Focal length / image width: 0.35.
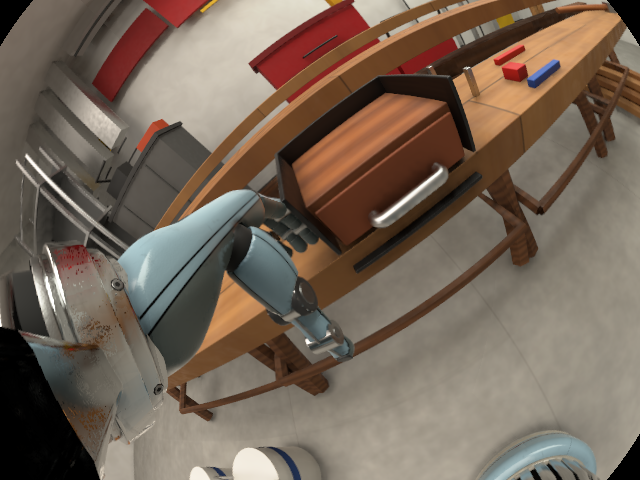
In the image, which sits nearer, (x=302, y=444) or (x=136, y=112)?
(x=302, y=444)

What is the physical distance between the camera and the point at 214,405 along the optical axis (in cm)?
101.5

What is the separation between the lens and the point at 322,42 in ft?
4.612

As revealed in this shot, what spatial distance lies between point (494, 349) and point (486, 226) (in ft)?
2.102

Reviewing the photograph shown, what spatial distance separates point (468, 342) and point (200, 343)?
1.058 meters

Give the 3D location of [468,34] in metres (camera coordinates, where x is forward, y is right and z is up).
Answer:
(2.054, 2.513, 3.477)

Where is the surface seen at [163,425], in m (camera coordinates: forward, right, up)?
(1.680, -2.009, -2.382)

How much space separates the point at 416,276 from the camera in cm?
112.2

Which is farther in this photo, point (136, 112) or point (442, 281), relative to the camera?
point (136, 112)

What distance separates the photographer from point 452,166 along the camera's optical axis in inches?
9.07

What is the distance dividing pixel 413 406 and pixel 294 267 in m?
1.032

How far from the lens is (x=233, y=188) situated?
1.959 feet

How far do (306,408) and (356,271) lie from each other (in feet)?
3.899

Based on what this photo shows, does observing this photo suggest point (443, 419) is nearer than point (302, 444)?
Yes

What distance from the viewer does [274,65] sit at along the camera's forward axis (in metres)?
1.469

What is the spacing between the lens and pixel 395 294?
3.754 ft

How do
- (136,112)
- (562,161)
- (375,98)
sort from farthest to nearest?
(136,112), (562,161), (375,98)

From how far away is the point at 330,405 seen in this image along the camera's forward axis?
0.965 meters

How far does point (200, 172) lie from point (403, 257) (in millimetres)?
1188

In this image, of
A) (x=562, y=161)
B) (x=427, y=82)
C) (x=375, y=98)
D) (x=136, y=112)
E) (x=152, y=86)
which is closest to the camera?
(x=427, y=82)

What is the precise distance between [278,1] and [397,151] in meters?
3.389

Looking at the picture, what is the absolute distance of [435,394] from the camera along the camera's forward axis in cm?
71.4

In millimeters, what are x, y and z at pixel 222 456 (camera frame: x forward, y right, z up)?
(1048, -755, -1676)
